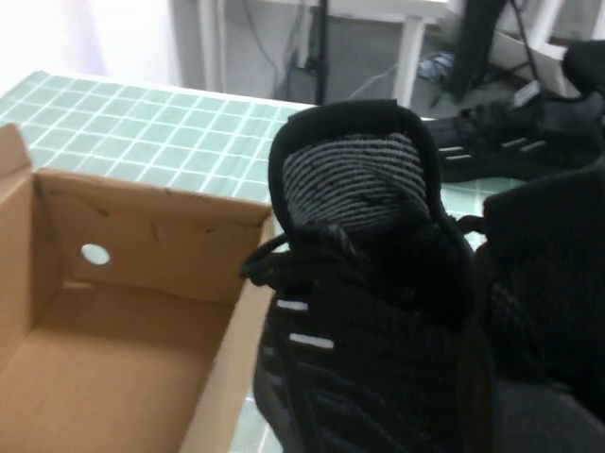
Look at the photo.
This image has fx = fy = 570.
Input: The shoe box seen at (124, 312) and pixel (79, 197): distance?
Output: Approximately 10.9 centimeters.
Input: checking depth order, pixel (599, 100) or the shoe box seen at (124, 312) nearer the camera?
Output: The shoe box seen at (124, 312).
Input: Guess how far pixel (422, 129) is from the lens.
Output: Approximately 16.6 centimeters.
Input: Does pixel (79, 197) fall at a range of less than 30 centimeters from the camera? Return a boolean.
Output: False
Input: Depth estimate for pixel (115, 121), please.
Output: Approximately 72.3 centimeters.
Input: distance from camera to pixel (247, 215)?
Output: Approximately 43.8 centimeters.
